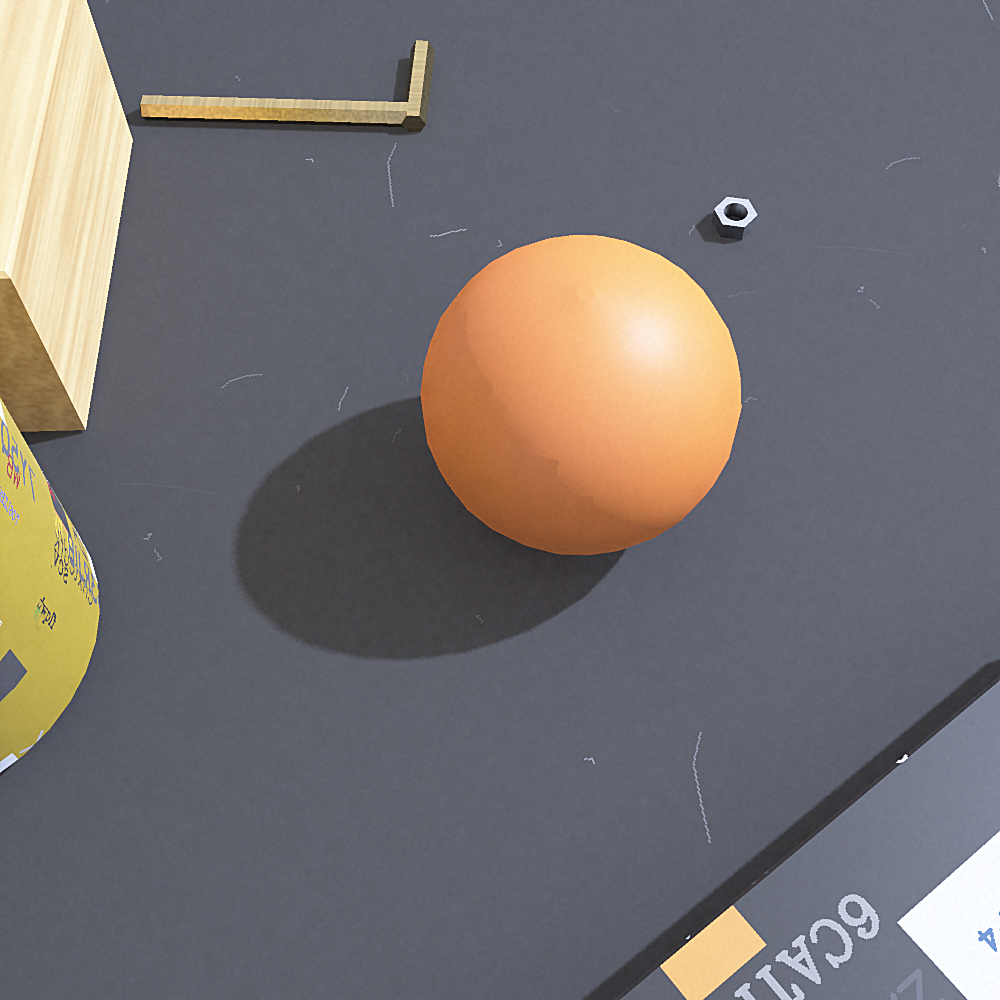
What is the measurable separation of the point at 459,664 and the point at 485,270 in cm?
8.3

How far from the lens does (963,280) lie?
0.343m

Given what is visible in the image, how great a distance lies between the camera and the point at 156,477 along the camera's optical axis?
316 mm

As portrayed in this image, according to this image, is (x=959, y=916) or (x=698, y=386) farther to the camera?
(x=698, y=386)

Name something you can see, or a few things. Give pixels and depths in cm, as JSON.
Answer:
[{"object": "ball", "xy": [581, 395], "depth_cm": 25.2}, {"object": "nut", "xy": [734, 210], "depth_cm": 35.3}]

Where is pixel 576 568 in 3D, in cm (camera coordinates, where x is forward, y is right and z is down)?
(30.2, 1.7, 1.5)

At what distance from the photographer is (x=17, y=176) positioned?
289mm

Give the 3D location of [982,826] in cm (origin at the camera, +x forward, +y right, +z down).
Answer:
(24.5, 8.7, 5.9)

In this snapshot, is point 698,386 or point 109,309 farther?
point 109,309

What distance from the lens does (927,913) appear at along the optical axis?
0.237 meters

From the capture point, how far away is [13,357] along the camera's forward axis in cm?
29.8

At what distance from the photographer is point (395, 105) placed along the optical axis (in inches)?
14.57

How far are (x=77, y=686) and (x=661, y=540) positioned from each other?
0.426ft

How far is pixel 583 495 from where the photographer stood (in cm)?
25.9

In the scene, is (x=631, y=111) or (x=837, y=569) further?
(x=631, y=111)

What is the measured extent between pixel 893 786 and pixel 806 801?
0.028 metres

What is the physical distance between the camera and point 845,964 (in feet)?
0.764

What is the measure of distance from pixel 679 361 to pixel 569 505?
34mm
